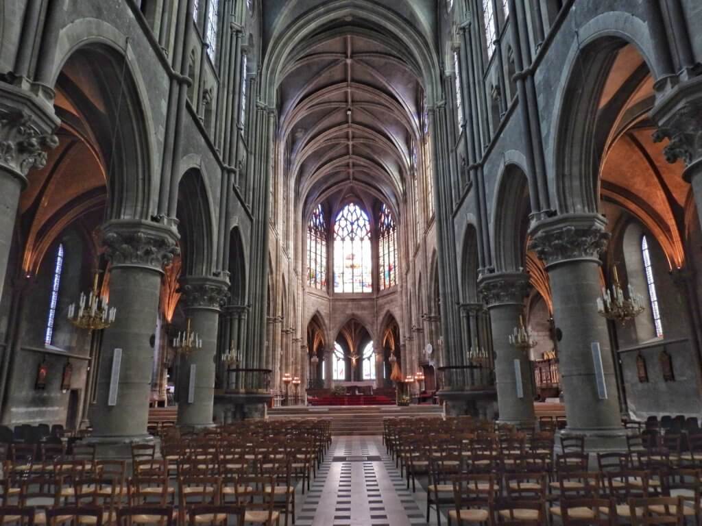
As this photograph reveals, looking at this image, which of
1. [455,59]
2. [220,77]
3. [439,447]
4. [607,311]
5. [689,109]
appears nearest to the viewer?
[689,109]

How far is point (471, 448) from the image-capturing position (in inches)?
356

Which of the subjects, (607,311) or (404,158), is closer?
(607,311)

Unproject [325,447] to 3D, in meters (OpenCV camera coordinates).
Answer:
(-0.80, 5.93, 17.12)

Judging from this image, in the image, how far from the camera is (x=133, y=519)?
17.8 ft

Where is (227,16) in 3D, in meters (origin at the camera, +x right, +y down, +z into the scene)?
(-5.14, -10.30, 22.30)

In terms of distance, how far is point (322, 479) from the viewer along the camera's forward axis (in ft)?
37.5

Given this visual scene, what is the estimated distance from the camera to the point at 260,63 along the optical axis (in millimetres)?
30734

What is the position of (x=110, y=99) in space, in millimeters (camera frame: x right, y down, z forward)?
(-5689, -3860, 12594)

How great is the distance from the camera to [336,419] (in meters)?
26.4

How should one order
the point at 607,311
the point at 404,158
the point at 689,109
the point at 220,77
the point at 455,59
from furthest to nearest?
the point at 404,158
the point at 455,59
the point at 220,77
the point at 607,311
the point at 689,109

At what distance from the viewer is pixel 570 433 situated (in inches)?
465

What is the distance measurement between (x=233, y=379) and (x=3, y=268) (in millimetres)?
16825

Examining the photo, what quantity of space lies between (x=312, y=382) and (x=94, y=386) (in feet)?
108

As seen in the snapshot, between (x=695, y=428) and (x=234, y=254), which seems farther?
(x=234, y=254)

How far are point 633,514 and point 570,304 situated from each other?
29.1 ft

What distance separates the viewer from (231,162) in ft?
70.2

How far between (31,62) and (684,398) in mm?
24765

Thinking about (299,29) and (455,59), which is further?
(299,29)

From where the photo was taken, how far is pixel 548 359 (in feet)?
131

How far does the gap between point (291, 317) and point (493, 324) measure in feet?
94.7

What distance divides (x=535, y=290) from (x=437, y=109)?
56.7ft

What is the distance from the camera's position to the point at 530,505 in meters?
4.56
